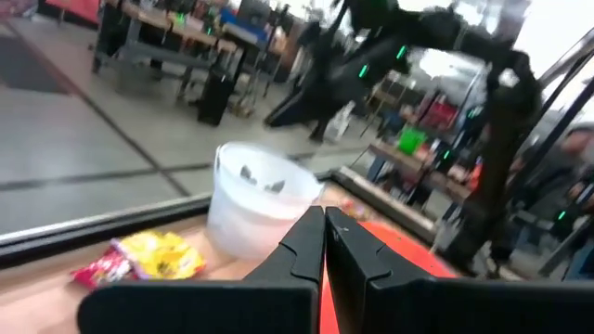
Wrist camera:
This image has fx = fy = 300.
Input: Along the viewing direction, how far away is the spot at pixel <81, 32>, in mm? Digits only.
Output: 4554
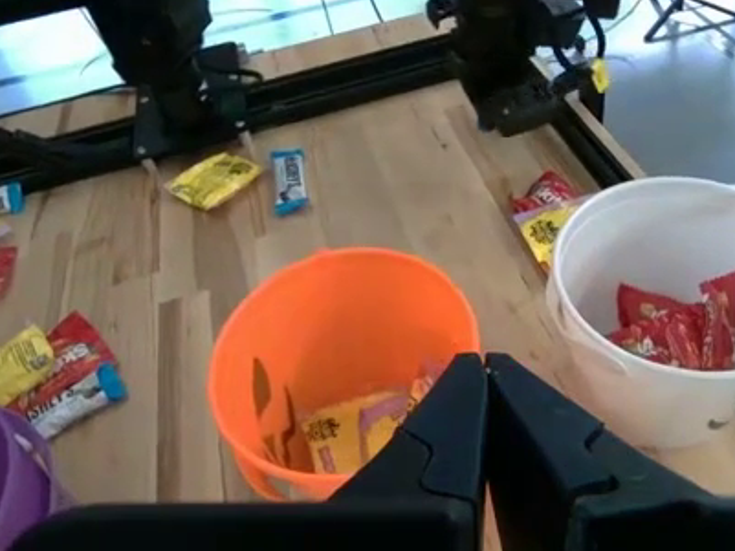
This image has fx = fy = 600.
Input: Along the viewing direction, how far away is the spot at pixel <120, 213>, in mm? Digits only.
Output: 630
